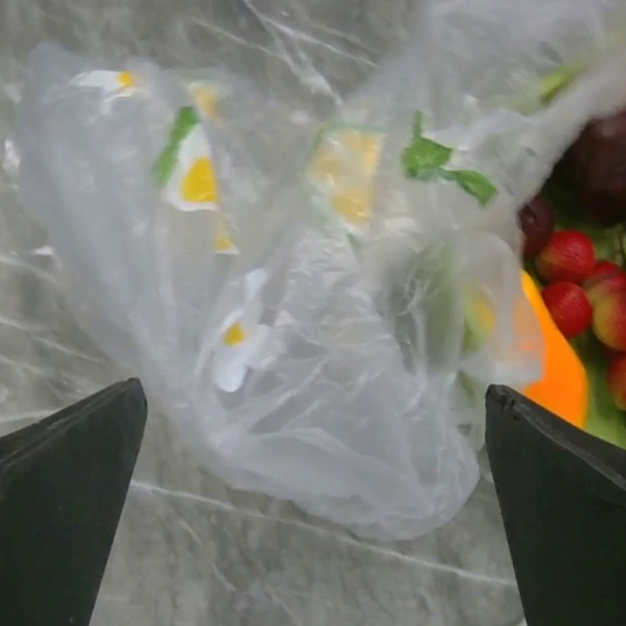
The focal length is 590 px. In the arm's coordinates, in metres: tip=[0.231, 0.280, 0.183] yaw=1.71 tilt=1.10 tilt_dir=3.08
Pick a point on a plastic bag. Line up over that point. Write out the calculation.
Plastic bag: pixel (287, 328)
Where the gripper would land: (200, 420)
Error right in the picture ~ 0.009 m
Error up in the picture ~ 0.028 m
Picture right, in the arm's axes = (cos(yaw), sin(yaw)) = (cos(1.71), sin(1.71)) = (-0.139, 0.990)
Picture up, in the arm's axes = (-sin(yaw), cos(yaw)) = (-0.990, -0.139)
Move = error right * picture right + error up * picture up = 0.009 * (-0.139, 0.990) + 0.028 * (-0.990, -0.139) = (-0.029, 0.005) m
New position = tip + move = (0.231, 0.280) + (-0.029, 0.005) = (0.202, 0.285) m
Length of the move = sqrt((-0.029)**2 + 0.005**2) = 0.029 m
Already lined up (within 0.02 m)? 0.029 >= 0.02, so no
